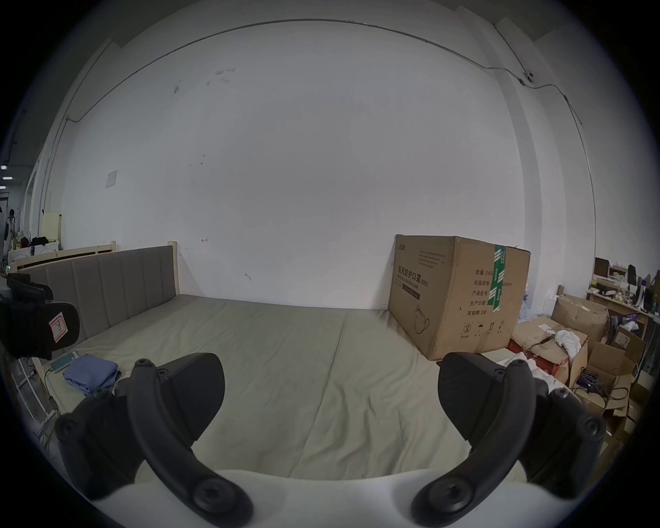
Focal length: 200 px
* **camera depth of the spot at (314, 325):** 94.4 centimetres
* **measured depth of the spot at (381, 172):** 113.1 centimetres
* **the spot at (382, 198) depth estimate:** 115.7 centimetres
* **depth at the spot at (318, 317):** 105.2 centimetres
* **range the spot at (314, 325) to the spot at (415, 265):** 58.8 centimetres
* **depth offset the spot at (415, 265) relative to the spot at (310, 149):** -18.4 centimetres
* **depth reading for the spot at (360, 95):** 104.0 centimetres
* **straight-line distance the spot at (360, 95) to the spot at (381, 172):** 63.3 centimetres
